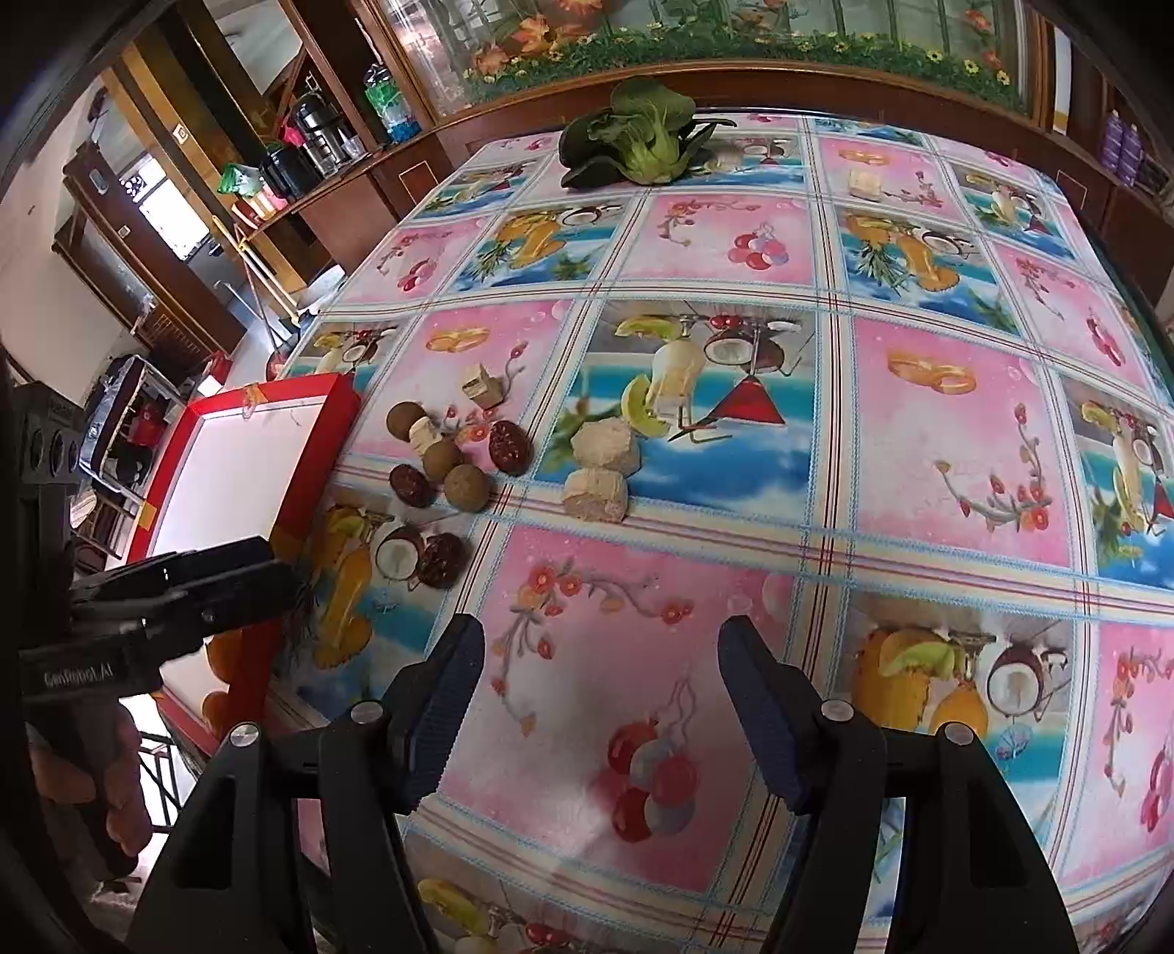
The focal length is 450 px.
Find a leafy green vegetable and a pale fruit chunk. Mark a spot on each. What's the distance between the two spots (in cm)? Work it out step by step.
Leafy green vegetable: pixel (642, 140), depth ~ 27.7 cm
Pale fruit chunk: pixel (605, 442), depth ~ 18.7 cm
Offset in the image plane ~ 27.1 cm
Depth offset = 27.7 - 18.7 = 9.0 cm
Straight-line distance = sqrt(offset in the image plane**2 + depth offset**2) = sqrt(27.1**2 + 9.0**2) = 28.6 cm
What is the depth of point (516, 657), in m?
0.17
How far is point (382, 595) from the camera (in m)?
0.20
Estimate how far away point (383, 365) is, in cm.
29.4
